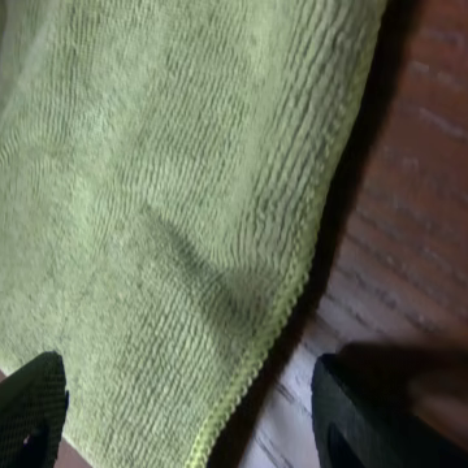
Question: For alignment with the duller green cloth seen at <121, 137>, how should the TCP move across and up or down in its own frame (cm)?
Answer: left by 2.1 cm / up by 4.2 cm

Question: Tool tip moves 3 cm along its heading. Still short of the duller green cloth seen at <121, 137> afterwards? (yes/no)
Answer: yes

